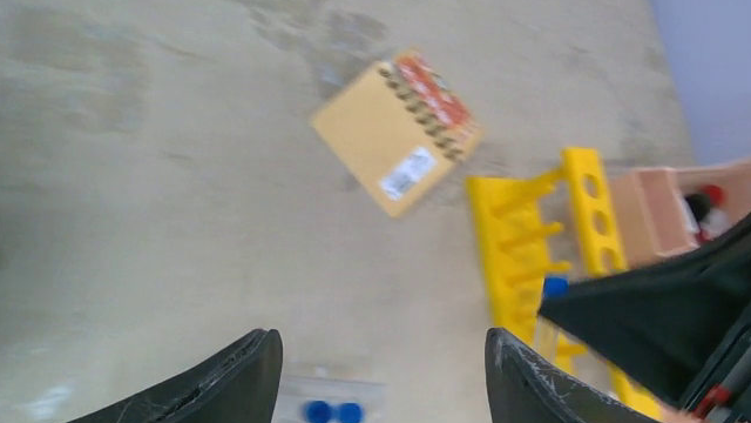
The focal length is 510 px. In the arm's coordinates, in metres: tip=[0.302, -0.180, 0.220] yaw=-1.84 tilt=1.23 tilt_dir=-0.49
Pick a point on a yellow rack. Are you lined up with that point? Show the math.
Yellow rack: pixel (512, 229)
Going straight down, the gripper lands at: (220, 386)
Offset right in the image: about 0.238 m
Offset up in the image: about 0.151 m
Image right, in the arm's axes = (cos(yaw), sin(yaw)) = (cos(-1.84), sin(-1.84)) = (-0.266, -0.964)
Image up, in the arm's axes = (-sin(yaw), cos(yaw)) = (0.964, -0.266)
Move = offset right * image right + offset up * image up = 0.238 * (-0.266, -0.964) + 0.151 * (0.964, -0.266) = (0.082, -0.270) m
Goal = tip + move = (0.302, -0.180) + (0.082, -0.270) = (0.384, -0.450) m
Length of the move = sqrt(0.082^2 + (-0.270)^2) = 0.282 m
Lined up (within 0.02 m)? 0.282 >= 0.02, so no
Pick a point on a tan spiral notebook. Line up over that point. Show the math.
Tan spiral notebook: pixel (398, 127)
Going straight down, the gripper lands at: (220, 386)
Offset right in the image: about 0.108 m
Offset up in the image: about 0.208 m
Image right, in the arm's axes = (cos(yaw), sin(yaw)) = (cos(-1.84), sin(-1.84)) = (-0.266, -0.964)
Image up, in the arm's axes = (-sin(yaw), cos(yaw)) = (0.964, -0.266)
Move = offset right * image right + offset up * image up = 0.108 * (-0.266, -0.964) + 0.208 * (0.964, -0.266) = (0.172, -0.159) m
Goal = tip + move = (0.302, -0.180) + (0.172, -0.159) = (0.474, -0.339) m
Length of the move = sqrt(0.172^2 + (-0.159)^2) = 0.234 m
Lined up before moving (within 0.02 m)? 0.234 >= 0.02, so no
